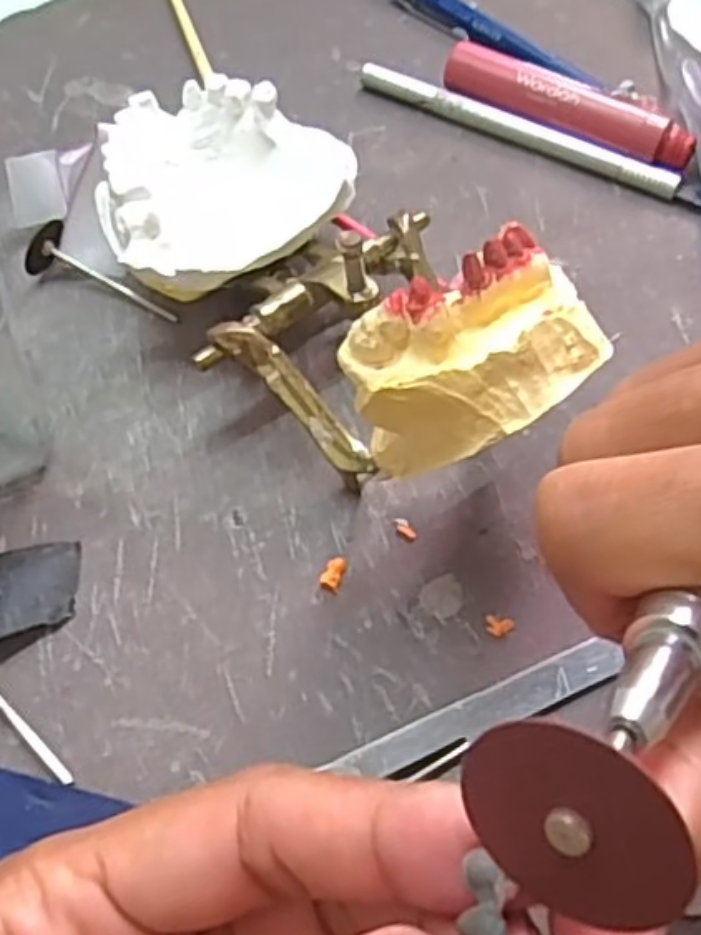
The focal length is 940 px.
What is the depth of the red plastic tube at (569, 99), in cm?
31.5
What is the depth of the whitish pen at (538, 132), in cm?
31.7
